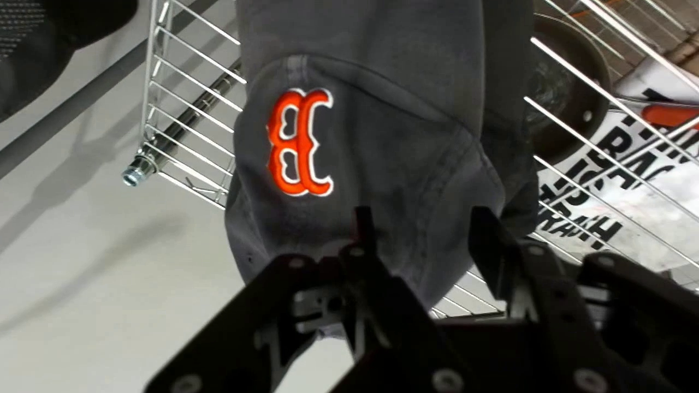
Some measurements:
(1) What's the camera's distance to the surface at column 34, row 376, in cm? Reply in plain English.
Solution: The surface at column 34, row 376 has a depth from the camera of 55.8 cm.
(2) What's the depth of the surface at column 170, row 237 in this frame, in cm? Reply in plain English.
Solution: Looking through the camera, the surface at column 170, row 237 is about 72.6 cm away.
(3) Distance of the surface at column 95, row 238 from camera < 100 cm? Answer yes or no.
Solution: yes
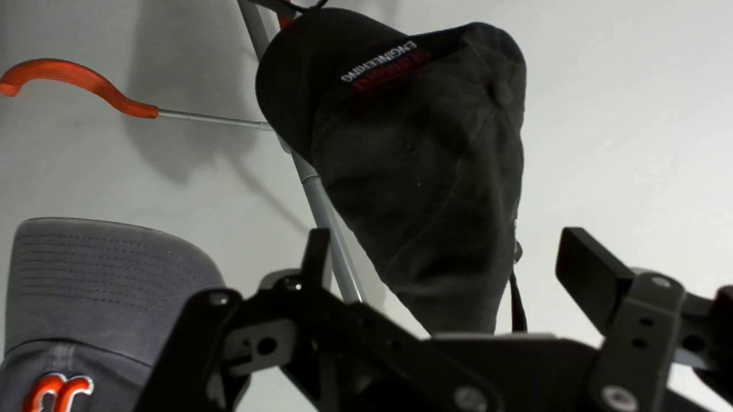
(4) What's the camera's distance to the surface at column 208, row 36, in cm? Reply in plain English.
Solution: The surface at column 208, row 36 has a depth from the camera of 89.7 cm.
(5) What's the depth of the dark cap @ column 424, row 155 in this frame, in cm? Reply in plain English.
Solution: Looking through the camera, the dark cap @ column 424, row 155 is about 22.2 cm away.
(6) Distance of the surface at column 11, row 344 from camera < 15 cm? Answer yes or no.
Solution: no
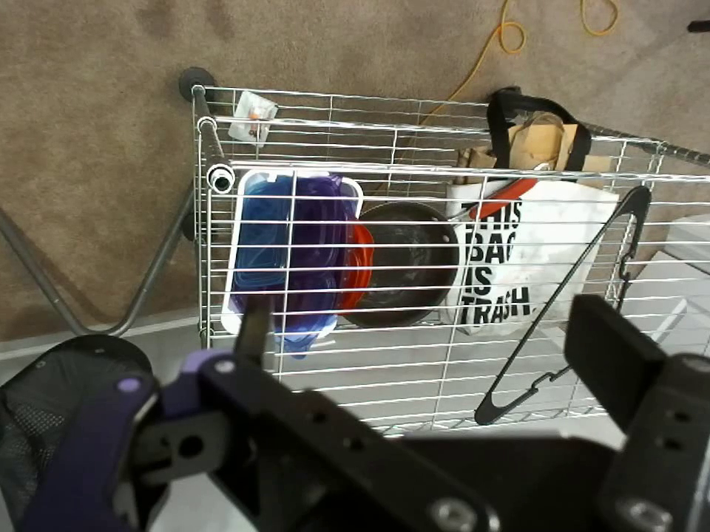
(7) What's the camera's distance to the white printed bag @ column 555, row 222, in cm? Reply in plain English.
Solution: The white printed bag @ column 555, row 222 has a depth from the camera of 102.4 cm.
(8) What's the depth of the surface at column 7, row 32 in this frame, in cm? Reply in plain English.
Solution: Looking through the camera, the surface at column 7, row 32 is about 126.3 cm away.
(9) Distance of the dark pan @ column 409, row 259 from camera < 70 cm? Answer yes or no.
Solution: no
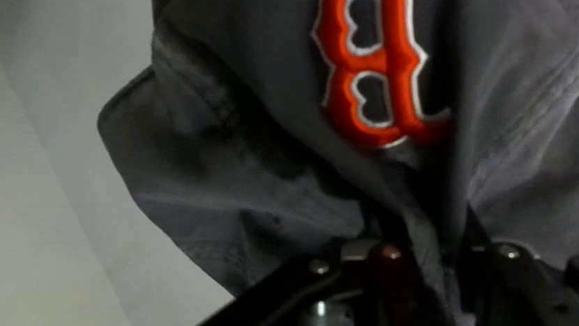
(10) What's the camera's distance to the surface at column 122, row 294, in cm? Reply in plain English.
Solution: The surface at column 122, row 294 has a depth from the camera of 131.6 cm.
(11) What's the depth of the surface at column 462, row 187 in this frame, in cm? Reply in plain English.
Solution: Looking through the camera, the surface at column 462, row 187 is about 12.7 cm away.
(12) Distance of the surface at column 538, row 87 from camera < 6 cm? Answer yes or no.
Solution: no
